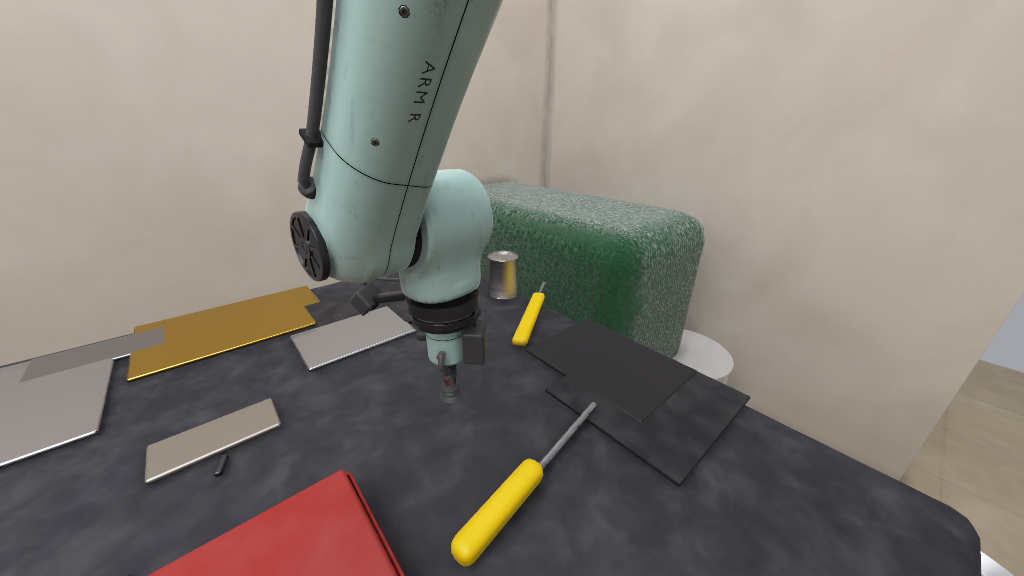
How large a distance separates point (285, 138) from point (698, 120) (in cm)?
152.0

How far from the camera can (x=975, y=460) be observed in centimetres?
133.8

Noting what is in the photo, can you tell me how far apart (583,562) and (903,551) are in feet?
1.058

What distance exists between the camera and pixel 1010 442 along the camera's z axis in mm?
1415

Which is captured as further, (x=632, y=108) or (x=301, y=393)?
(x=632, y=108)

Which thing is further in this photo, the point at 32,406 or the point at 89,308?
the point at 89,308

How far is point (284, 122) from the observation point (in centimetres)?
121.9

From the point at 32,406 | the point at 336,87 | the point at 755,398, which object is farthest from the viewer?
the point at 755,398

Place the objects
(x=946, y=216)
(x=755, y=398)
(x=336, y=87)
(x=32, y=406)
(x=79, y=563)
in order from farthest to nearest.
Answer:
(x=755, y=398) > (x=946, y=216) > (x=32, y=406) > (x=79, y=563) > (x=336, y=87)

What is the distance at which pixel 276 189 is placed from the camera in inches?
49.76

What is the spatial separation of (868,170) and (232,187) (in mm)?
2001

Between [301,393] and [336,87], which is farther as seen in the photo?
[301,393]

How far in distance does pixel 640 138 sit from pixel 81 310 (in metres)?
2.039

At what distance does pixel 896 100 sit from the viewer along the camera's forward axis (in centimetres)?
101.6

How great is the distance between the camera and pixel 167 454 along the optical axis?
1.478ft

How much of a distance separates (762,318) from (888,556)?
1242 millimetres

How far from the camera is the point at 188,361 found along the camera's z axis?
62.7 cm

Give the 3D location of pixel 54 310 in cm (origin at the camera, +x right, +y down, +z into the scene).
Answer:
(-128.5, 6.3, 101.3)

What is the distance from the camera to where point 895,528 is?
38.2 centimetres

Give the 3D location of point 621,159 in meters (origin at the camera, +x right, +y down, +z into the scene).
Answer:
(0.516, -0.605, 1.698)

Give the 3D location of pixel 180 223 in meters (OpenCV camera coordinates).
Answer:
(-1.037, -0.202, 1.128)

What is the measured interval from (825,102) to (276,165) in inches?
70.85

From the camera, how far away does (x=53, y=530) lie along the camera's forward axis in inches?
14.73
